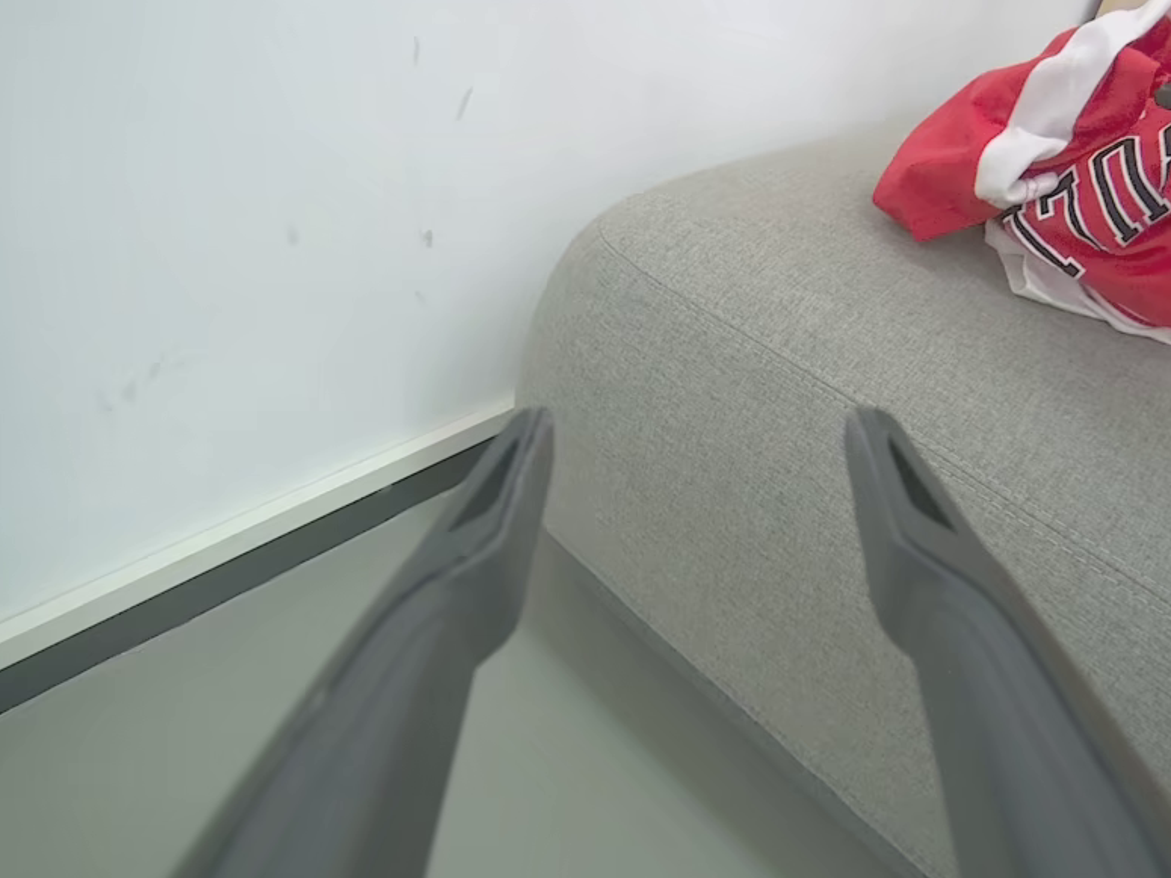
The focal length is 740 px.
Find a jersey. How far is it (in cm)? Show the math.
Location: (1118, 191)
Endpoints: (1028, 62), (1156, 339)
Span in pixels = sqrt((1156 - 1028)^2 + (339 - 62)^2) = 305 px
Real span: about 15.7 cm
Depth = focal length * real span / span in pixels = 740 * 15.7 / 305 = 38.1 cm
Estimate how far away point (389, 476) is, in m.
0.606
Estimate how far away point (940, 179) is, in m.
0.398
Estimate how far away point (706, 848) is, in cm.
48.0
